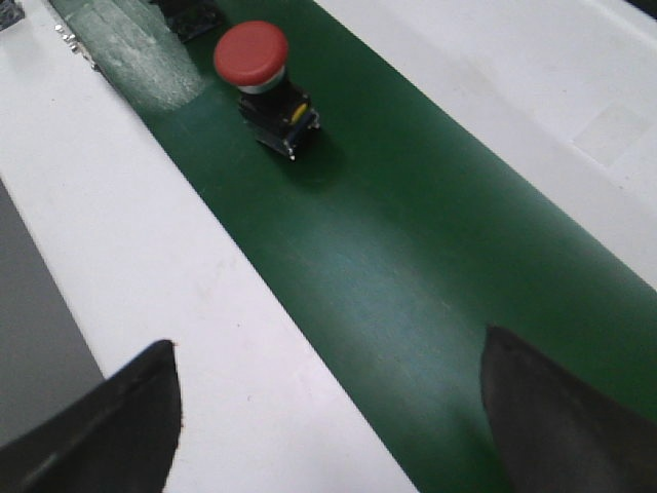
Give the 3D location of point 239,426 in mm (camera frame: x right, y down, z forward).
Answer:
(-55, 122, 324)

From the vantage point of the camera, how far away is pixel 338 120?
0.32 meters

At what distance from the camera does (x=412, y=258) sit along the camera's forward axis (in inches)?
10.73

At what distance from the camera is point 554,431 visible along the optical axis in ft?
0.27

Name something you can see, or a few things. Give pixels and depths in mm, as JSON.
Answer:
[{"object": "red button", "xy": [258, 78], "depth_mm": 246}]

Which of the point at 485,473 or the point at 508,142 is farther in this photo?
the point at 508,142

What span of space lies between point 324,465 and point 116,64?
12.13 inches

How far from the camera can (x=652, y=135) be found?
34.8 centimetres

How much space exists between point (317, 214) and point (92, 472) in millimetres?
225

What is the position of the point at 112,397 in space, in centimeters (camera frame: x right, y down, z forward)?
(-3.6, 2.8, 8.6)

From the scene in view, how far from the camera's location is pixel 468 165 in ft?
0.94

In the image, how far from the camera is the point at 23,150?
17.52 inches

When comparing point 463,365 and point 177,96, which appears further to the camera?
point 177,96

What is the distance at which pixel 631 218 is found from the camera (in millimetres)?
328

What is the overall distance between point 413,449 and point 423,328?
5.7cm

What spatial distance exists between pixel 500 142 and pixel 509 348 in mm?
294

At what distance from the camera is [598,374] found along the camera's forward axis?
235 millimetres
